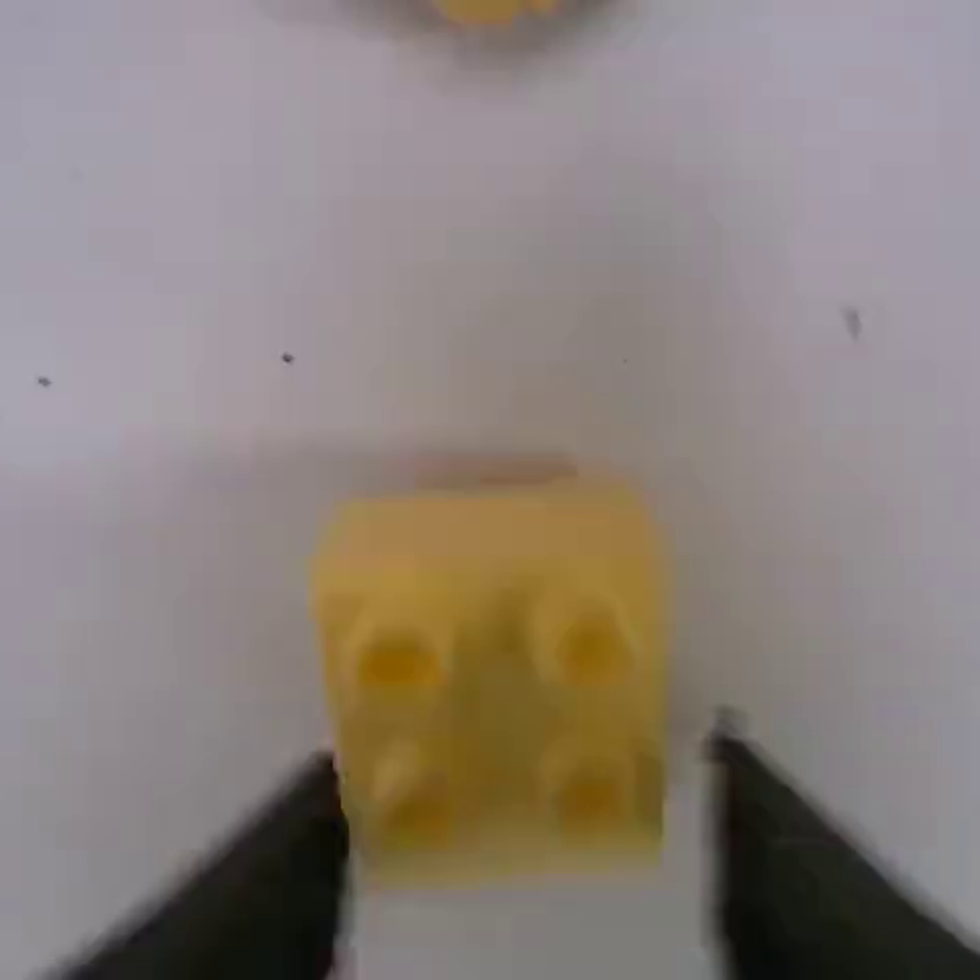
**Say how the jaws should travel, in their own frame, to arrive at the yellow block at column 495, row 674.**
0.4 cm left, then 2.7 cm up, then 1.3 cm back

